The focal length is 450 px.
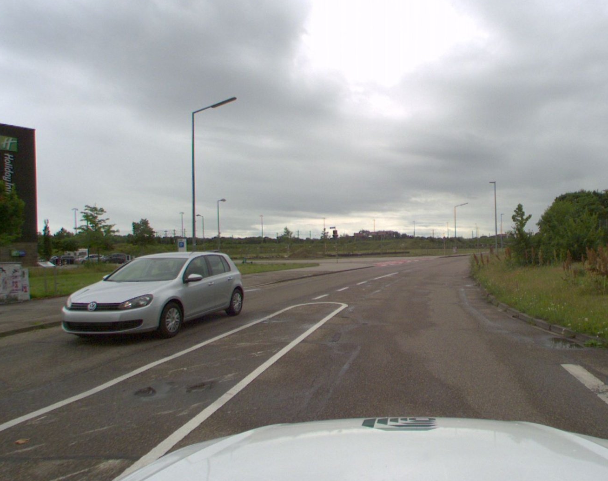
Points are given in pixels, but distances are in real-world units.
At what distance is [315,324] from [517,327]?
148 inches

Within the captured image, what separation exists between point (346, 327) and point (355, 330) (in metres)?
0.31

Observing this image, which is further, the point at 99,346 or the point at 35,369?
the point at 99,346

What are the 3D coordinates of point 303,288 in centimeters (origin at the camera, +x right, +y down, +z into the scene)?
(15, 173, 1669)

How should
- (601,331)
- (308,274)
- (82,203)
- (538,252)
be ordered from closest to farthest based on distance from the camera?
1. (601,331)
2. (538,252)
3. (308,274)
4. (82,203)

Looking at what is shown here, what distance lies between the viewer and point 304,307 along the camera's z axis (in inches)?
440

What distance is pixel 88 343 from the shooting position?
796 cm

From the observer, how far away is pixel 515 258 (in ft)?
74.0

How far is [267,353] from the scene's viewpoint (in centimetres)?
653

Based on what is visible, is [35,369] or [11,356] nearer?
[35,369]

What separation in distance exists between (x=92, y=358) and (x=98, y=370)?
0.68 m

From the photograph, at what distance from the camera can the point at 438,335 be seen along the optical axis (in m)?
7.15

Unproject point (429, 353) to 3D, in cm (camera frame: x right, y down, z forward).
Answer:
(178, 156, 603)

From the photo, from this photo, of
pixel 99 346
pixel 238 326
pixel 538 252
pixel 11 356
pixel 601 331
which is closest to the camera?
pixel 601 331

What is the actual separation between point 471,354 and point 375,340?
5.46 feet

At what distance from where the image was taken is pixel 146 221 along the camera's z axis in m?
64.2

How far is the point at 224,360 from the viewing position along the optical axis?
6268mm

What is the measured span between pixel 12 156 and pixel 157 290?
59.6 metres

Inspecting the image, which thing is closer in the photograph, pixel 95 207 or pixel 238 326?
pixel 238 326

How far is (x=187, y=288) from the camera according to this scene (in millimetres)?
9052

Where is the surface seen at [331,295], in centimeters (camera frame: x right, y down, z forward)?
(97, 168, 1403)

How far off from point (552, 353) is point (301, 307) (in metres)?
6.67

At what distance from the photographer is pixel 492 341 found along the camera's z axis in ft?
21.3
